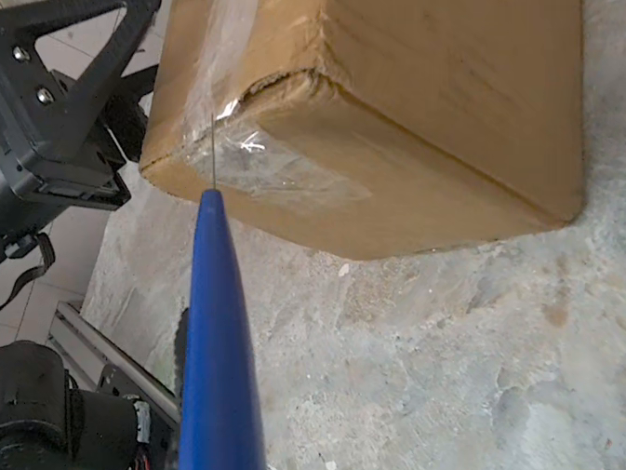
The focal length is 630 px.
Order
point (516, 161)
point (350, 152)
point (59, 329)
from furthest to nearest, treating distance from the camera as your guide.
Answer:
point (59, 329) > point (516, 161) > point (350, 152)

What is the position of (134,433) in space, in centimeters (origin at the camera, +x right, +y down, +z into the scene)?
(-14.7, 15.1, 48.9)

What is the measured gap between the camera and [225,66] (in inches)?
9.84

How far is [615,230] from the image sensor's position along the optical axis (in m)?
0.288

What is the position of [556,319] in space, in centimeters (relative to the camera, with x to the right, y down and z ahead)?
(10.3, 3.6, 29.4)

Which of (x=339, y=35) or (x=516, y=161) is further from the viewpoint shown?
(x=516, y=161)

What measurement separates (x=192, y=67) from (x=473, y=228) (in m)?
0.149

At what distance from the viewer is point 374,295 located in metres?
0.376

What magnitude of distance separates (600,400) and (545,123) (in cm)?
10.9

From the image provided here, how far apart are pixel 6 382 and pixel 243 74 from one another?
0.308 m

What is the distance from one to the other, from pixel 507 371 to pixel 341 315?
4.49 inches

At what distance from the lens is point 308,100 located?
21.3cm

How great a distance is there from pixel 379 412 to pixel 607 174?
15.6 centimetres

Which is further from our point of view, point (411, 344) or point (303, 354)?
point (303, 354)

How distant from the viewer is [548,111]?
0.957 ft

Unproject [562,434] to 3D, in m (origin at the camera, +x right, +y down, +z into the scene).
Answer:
(0.100, 0.078, 0.278)

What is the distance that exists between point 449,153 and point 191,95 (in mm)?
109

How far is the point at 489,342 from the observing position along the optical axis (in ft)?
1.028

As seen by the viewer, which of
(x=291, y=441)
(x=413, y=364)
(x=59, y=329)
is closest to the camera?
(x=413, y=364)

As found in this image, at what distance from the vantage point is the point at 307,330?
41.0 centimetres

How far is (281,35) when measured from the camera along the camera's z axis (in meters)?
0.224

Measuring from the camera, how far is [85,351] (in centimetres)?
66.4

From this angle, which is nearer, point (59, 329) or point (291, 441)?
point (291, 441)
